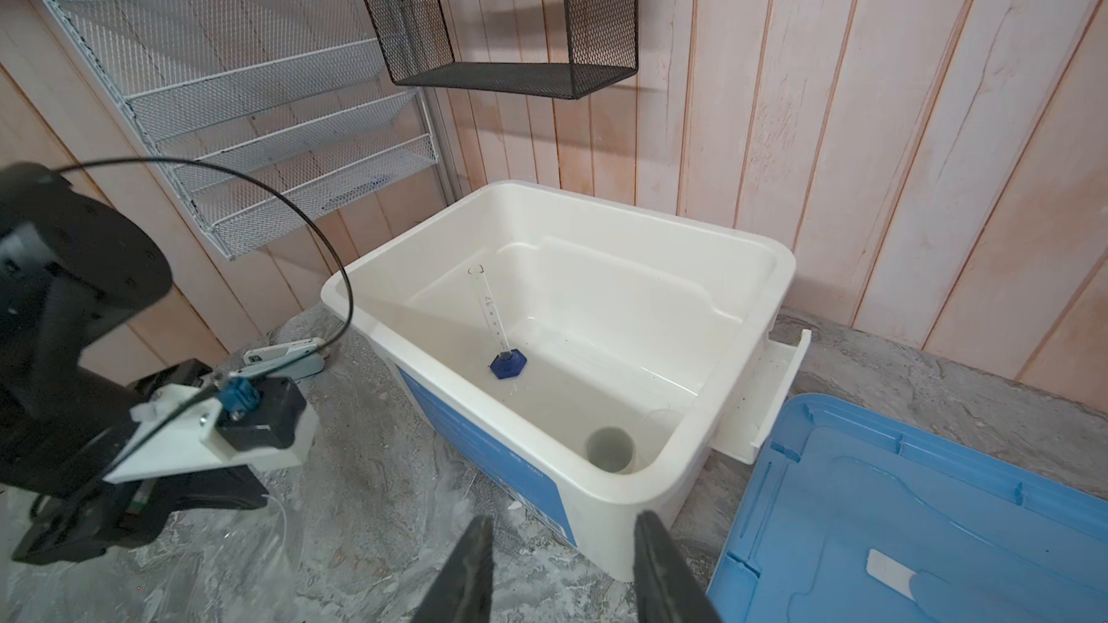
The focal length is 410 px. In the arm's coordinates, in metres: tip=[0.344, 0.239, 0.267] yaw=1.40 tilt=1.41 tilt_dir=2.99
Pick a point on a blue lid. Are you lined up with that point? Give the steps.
Blue lid: pixel (908, 557)
Where the gripper would land if lowered straight down: below the image
Offset right in the image ≈ 0.221 m
Offset up in the image ≈ 0.088 m
Image right, in the arm's axes = (cos(yaw), sin(yaw)) = (cos(1.40), sin(1.40)) = (0.170, 0.985)
Image up, in the arm's axes = (-sin(yaw), cos(yaw)) = (-0.985, 0.170)
Move = offset right * image right + offset up * image up = 0.221 * (0.170, 0.985) + 0.088 * (-0.985, 0.170) = (-0.049, 0.233) m
Target = tip + move = (0.344, 0.239) + (-0.049, 0.233) = (0.295, 0.472) m
Distance to move = sqrt((-0.049)^2 + 0.233^2) = 0.238 m
Lined up (within 0.02 m)? 0.238 >= 0.02, so no
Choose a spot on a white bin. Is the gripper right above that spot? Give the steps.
White bin: pixel (638, 298)
Where the gripper would land if lowered straight down: below the image
Offset right in the image ≈ 0.061 m
Offset up in the image ≈ 0.295 m
Image right, in the arm's axes = (cos(yaw), sin(yaw)) = (cos(1.40), sin(1.40)) = (0.170, 0.985)
Image up, in the arm's axes = (-sin(yaw), cos(yaw)) = (-0.985, 0.170)
Move = offset right * image right + offset up * image up = 0.061 * (0.170, 0.985) + 0.295 * (-0.985, 0.170) = (-0.280, 0.110) m
Target = tip + move = (0.344, 0.239) + (-0.280, 0.110) = (0.064, 0.349) m
Distance to move = sqrt((-0.280)^2 + 0.110^2) = 0.301 m
Lined up (within 0.02 m)? 0.301 >= 0.02, so no
